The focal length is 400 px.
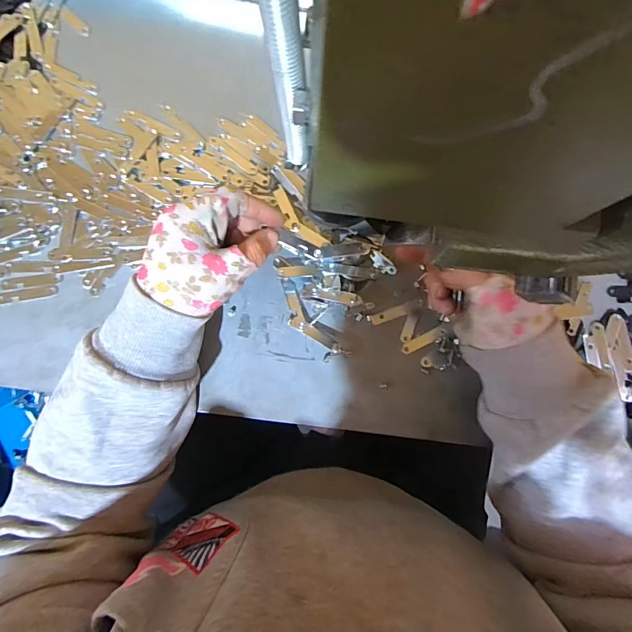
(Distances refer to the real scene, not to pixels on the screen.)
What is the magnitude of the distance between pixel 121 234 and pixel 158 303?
13.5 centimetres

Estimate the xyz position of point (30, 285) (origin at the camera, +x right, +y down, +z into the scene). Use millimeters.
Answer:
(-259, -27, 360)

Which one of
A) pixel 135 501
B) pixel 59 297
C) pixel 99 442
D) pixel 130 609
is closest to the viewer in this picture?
pixel 130 609

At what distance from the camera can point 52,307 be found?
0.36 meters

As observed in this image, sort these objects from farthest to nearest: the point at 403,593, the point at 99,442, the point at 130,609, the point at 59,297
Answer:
the point at 59,297
the point at 99,442
the point at 403,593
the point at 130,609

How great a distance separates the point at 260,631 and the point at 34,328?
1.012ft

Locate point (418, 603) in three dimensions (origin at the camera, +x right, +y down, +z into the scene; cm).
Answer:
(6.2, 17.5, 24.1)

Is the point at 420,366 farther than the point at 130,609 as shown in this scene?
Yes

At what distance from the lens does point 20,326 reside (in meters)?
0.36

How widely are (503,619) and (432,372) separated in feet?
0.58

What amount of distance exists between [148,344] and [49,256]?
0.17 m

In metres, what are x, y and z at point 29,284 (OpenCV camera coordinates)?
(-0.259, -0.028, 0.360)

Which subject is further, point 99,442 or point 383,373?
point 383,373

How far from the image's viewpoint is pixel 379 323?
0.36m

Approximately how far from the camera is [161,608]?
0.24 metres

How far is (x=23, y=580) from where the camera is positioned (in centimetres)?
25.3

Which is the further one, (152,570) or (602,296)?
(602,296)

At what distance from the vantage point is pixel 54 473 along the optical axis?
0.932ft

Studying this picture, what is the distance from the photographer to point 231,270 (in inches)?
10.85

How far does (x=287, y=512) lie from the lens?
0.32 m

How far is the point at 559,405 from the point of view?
268mm

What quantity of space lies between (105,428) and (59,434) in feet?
0.11

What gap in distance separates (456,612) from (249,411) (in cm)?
20.7
